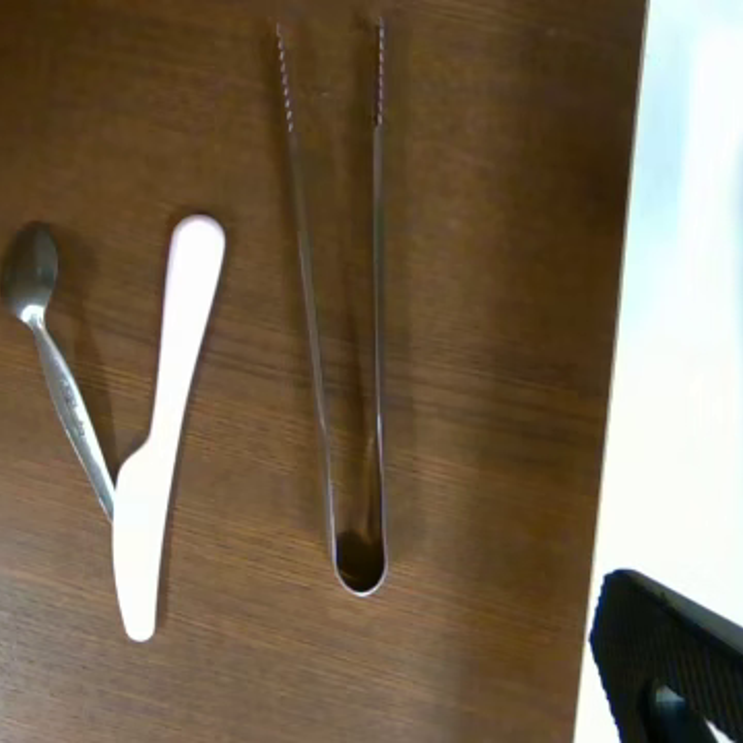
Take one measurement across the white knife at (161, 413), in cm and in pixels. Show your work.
True size: about 17.0 cm
Edges: (123, 619), (198, 215)
Size in pixels = sqrt((198 - 123)^2 + (619 - 215)^2) = 411 px
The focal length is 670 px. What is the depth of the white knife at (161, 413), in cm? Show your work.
Depth = focal length * true size / size in pixels = 670 * 17.0 / 411 = 27.7 cm
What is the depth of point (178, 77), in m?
0.283
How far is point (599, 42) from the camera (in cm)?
27.1
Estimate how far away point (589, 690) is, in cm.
21.9
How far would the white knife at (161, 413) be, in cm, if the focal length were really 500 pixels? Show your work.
Depth = focal length * true size / size in pixels = 500 * 17.0 / 411 = 20.7 cm
